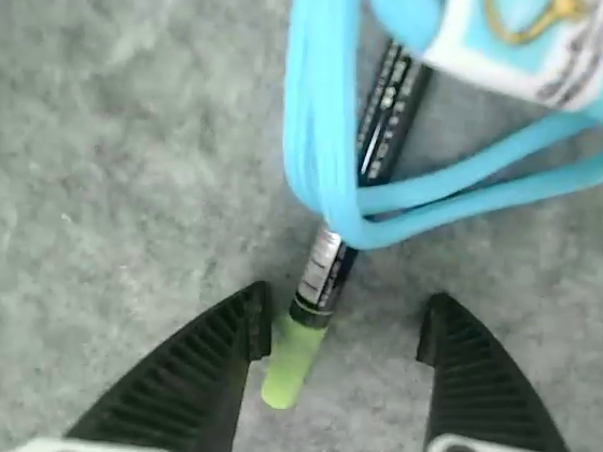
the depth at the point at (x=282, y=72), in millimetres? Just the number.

106

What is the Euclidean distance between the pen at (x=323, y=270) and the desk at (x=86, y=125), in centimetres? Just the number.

6.4

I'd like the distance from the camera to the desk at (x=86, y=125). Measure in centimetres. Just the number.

11.1

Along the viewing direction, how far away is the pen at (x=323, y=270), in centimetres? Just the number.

11.6

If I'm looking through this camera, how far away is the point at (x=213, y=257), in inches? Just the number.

4.8

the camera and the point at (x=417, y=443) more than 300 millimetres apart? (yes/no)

no

